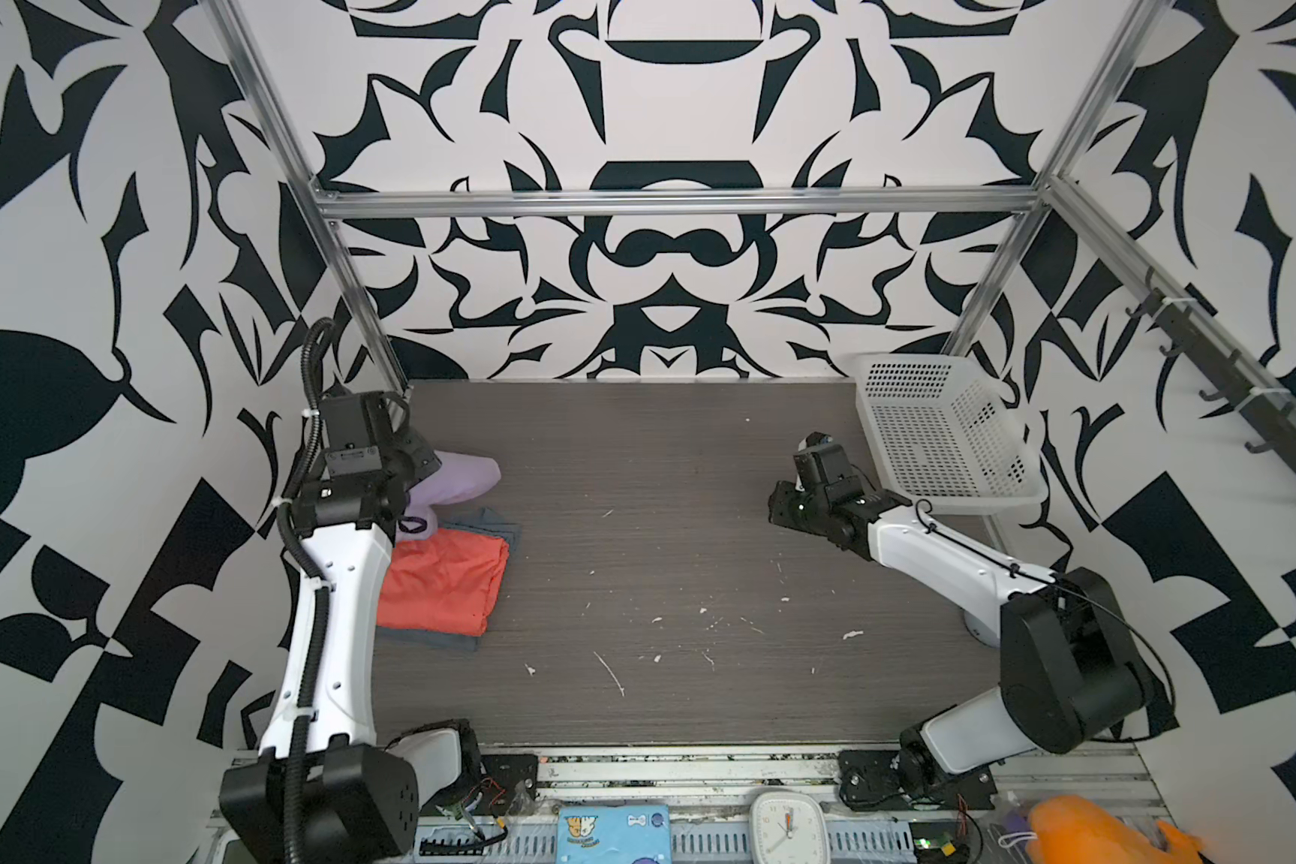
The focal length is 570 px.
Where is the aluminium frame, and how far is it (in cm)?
(331, 206), 94.4 cm
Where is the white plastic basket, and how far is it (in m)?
(942, 437), 1.139 m
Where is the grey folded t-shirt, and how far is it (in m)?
(497, 523), 1.006 m
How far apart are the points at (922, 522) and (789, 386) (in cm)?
67.0
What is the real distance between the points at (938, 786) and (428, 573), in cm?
74.1
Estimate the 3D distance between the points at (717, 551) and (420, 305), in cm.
74.7
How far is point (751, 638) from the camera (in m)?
0.890
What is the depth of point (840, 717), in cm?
81.5
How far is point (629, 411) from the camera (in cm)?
125.8
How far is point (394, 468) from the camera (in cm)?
61.9
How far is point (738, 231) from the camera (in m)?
1.020
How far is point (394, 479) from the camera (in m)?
0.550
